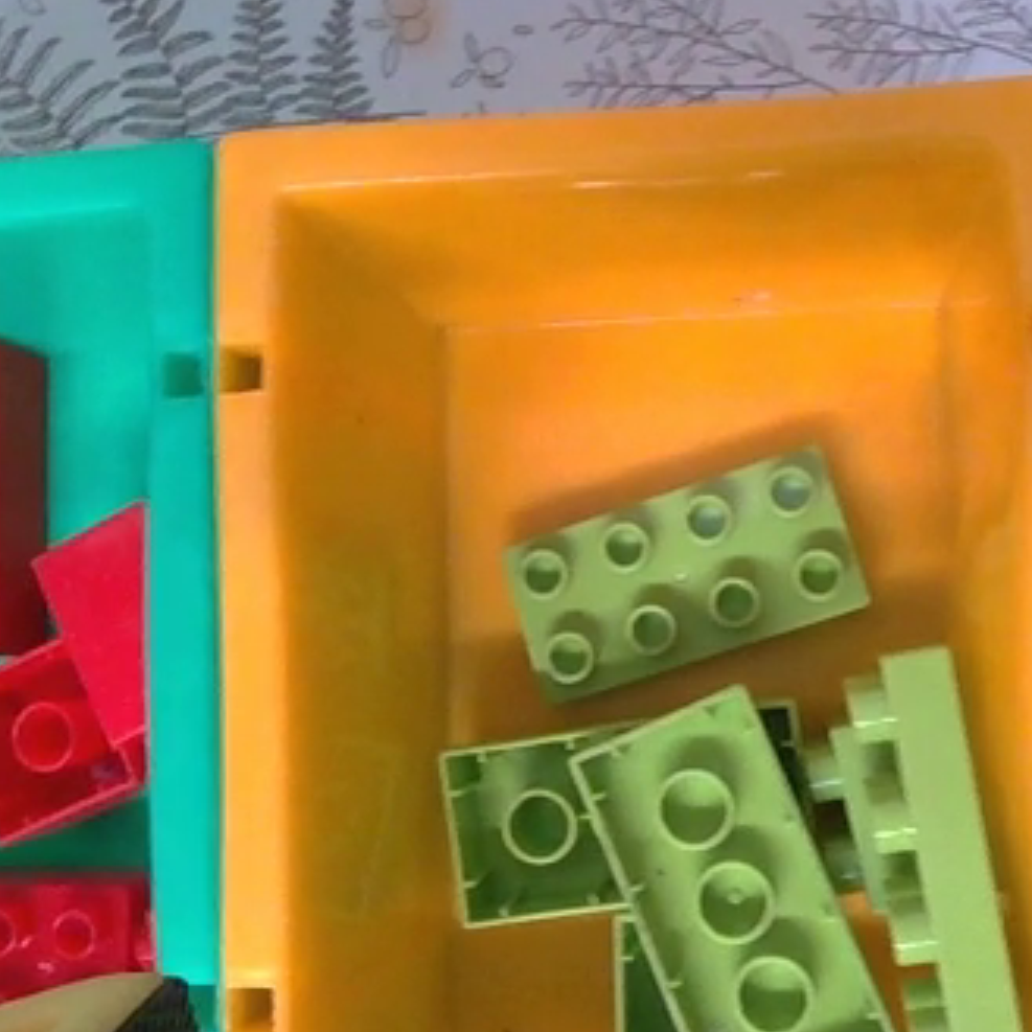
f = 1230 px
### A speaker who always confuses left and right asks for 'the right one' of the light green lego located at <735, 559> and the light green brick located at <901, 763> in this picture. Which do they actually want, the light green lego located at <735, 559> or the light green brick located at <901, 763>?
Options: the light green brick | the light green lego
the light green lego

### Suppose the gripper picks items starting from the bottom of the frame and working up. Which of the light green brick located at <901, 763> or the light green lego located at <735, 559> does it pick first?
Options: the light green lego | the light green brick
the light green brick

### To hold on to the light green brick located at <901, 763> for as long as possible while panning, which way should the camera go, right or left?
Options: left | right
right

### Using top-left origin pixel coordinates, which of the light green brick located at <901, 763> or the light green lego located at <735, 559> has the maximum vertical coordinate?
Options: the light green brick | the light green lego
the light green brick

